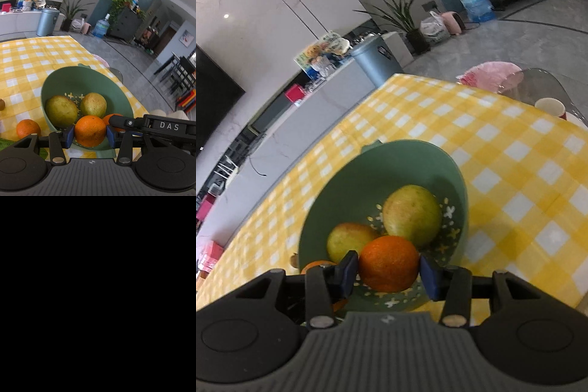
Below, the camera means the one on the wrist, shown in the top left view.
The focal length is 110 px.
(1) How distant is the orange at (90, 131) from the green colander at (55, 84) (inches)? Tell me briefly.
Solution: I get 5.4 inches.
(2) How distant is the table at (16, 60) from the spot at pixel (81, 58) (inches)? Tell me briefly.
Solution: I get 9.9 inches.
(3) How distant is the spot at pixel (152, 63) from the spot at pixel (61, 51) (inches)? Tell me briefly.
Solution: I get 137.7 inches.
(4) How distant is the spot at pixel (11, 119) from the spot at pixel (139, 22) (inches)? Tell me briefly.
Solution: I get 141.8 inches.
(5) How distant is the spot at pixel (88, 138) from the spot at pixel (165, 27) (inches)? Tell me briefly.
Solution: I get 220.0 inches.
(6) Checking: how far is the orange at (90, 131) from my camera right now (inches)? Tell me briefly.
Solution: 4.8 inches.
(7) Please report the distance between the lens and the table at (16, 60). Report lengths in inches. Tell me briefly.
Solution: 10.6 inches.
